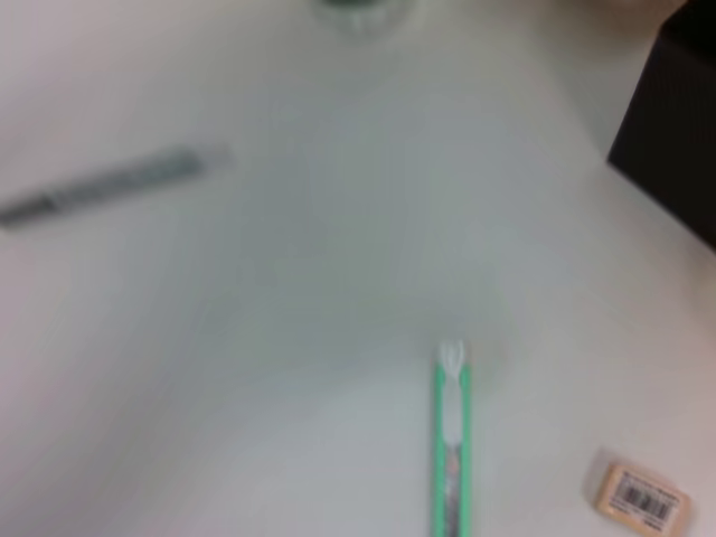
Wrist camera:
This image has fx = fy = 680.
Q1. Report the depth value at point <687, 229>. Answer in a sentence.
A1. The distance from the camera to point <687, 229> is 31.3 centimeters.

Q2. I'd like to know the distance between point <455, 379> and point <523, 201>. Answer in a sentence.
A2. From point <455, 379> to point <523, 201> it is 9.2 centimeters.

Q3. Point <36, 443> is how far from point <687, 229>? Answer in a sentence.
A3. The distance from point <687, 229> to point <36, 443> is 32.6 centimeters.

Q4. How far back from the lens is point <8, 422>? Answer in a sentence.
A4. From the look of it, point <8, 422> is 34.0 centimeters from the camera.

